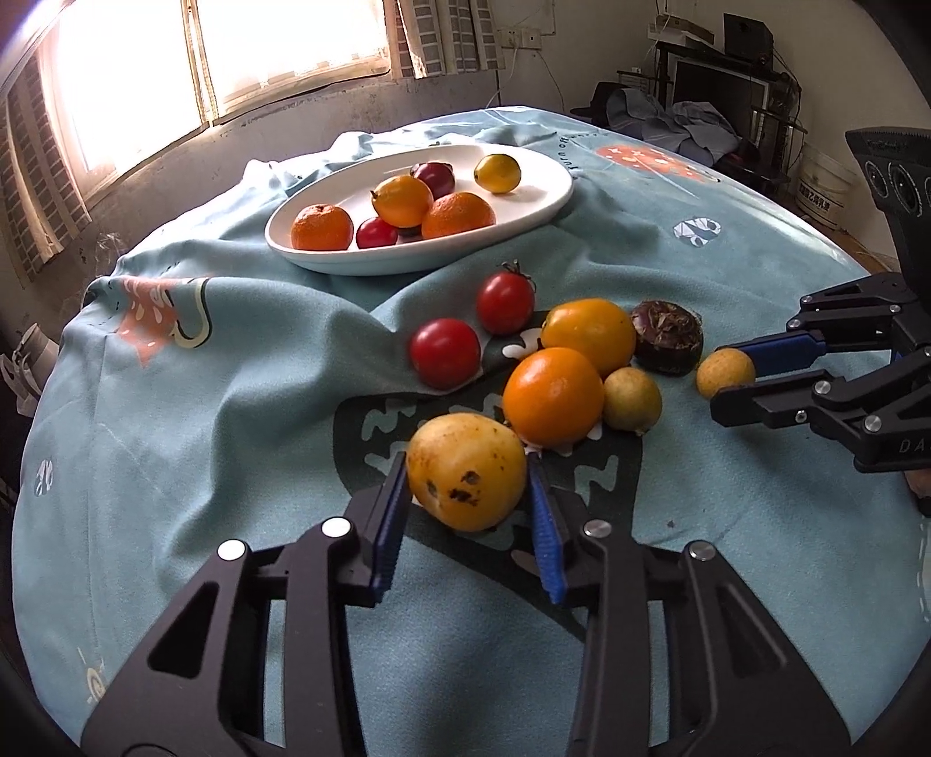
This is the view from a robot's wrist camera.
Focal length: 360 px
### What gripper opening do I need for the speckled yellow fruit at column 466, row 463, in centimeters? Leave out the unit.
4

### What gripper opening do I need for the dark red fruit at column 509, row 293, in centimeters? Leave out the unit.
3

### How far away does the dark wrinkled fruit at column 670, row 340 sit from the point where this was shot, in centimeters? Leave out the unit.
15

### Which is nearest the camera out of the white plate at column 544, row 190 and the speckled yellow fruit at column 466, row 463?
speckled yellow fruit

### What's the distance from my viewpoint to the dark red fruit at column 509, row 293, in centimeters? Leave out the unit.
17

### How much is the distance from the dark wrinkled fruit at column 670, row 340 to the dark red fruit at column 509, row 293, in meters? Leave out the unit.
0.08

